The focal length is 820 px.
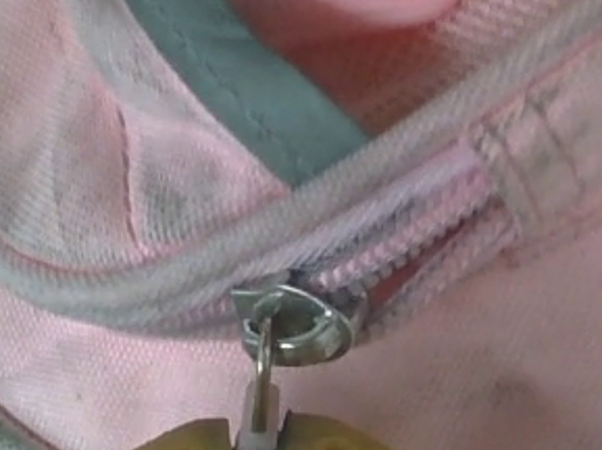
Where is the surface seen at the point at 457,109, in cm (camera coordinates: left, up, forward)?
(-1.5, 1.2, 8.2)

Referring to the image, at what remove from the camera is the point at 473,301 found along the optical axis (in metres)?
0.096

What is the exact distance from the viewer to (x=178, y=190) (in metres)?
0.104

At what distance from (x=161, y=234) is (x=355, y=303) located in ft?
0.090

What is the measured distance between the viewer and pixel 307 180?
0.093 m

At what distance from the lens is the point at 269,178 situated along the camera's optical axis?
0.096 metres

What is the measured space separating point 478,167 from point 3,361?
0.260 feet

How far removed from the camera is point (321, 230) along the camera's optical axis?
91 millimetres

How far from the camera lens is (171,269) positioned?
101mm

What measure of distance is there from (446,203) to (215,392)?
43mm

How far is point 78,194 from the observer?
11.2 centimetres

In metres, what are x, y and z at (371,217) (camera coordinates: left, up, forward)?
(-0.007, 0.001, 0.087)

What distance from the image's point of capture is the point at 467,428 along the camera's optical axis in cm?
10.2

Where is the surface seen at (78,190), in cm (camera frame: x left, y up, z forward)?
(3.1, 0.5, 11.2)

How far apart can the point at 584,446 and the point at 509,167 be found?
0.128 ft

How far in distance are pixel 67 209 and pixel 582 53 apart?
69 mm

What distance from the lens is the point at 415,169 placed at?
3.30 inches

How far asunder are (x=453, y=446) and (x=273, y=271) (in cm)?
3.1
